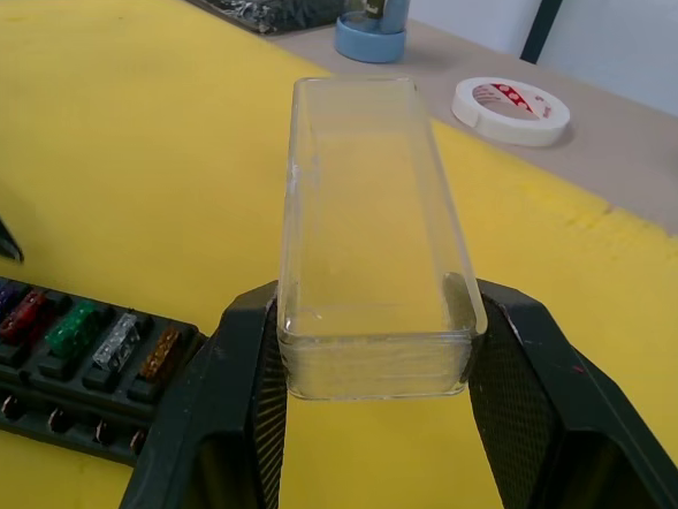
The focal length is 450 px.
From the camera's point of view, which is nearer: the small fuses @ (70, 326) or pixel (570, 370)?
Pixel (570, 370)

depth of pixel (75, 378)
14.7 cm

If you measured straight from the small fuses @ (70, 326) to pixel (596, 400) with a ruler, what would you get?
15.7 cm

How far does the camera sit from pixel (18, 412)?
15.1 cm

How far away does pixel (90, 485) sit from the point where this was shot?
14.5 cm

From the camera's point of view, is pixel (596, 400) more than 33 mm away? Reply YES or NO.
YES

